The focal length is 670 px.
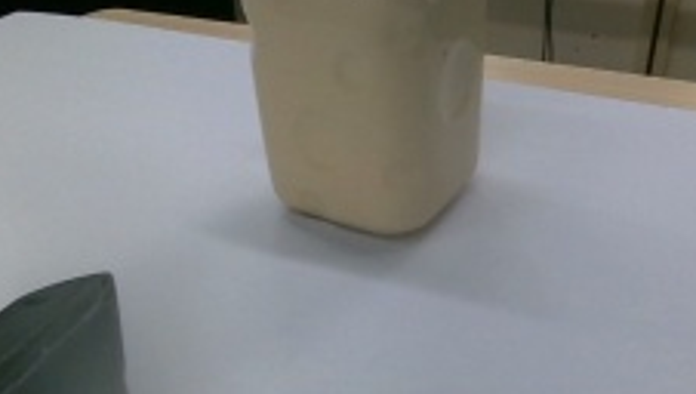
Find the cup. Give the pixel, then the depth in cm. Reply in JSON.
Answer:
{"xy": [368, 78], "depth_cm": 24.9}

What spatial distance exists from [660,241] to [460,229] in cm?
8.5

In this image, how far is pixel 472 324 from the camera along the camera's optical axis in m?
0.240

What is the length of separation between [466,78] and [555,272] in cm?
8.9

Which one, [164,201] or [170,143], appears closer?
[164,201]

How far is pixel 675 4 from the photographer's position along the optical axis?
4.426ft

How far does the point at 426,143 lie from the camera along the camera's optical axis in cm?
27.0

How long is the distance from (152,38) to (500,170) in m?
0.352

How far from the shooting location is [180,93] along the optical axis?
1.508ft

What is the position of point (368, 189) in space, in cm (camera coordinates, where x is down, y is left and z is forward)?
(-0.3, -0.9, 27.5)

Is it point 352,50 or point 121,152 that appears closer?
point 352,50

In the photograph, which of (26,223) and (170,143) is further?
(170,143)

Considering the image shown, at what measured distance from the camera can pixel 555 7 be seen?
1460 millimetres

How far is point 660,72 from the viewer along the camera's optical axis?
142.3 centimetres

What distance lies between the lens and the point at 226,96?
0.447 meters

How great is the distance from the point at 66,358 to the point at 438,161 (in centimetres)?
22.0

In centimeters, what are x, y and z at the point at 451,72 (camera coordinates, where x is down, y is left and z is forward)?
(-4.9, -4.1, 26.9)

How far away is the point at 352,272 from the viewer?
0.273 metres
